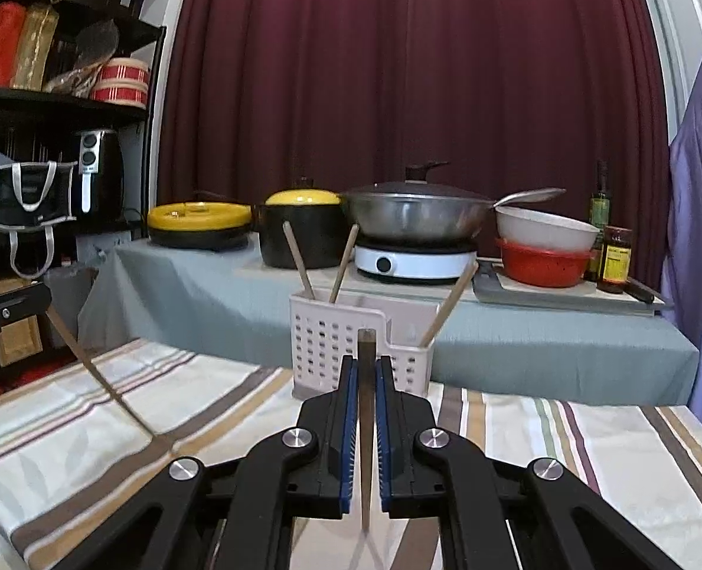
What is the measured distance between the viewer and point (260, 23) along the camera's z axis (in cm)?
106.4

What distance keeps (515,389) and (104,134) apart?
1.32 meters

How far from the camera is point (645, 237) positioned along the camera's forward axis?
0.71 metres

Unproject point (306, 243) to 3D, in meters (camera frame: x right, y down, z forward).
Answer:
(-0.097, -0.091, 0.789)

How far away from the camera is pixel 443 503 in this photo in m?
0.06

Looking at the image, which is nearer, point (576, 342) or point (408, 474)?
point (408, 474)

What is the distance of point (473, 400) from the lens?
0.51 metres

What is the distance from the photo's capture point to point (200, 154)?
1.25m

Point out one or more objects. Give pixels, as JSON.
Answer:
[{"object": "dark shelf", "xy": [30, 133]}]

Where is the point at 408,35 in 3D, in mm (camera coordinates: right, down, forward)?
(171, -771, 925)

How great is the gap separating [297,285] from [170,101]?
104.2 centimetres

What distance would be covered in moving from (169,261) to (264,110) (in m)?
0.68

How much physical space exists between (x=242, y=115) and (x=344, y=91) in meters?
0.40

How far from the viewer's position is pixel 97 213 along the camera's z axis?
3.089ft

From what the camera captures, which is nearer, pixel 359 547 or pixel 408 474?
pixel 408 474

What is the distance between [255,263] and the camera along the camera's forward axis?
2.803ft

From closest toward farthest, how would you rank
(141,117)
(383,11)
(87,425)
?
(87,425) < (383,11) < (141,117)

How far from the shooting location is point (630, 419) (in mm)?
381
